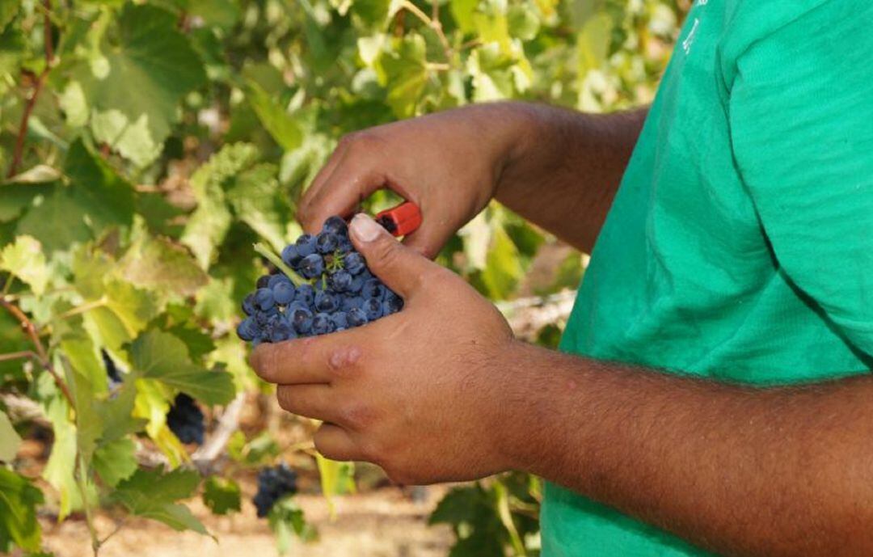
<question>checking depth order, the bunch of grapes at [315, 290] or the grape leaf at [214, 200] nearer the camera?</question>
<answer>bunch of grapes</answer>
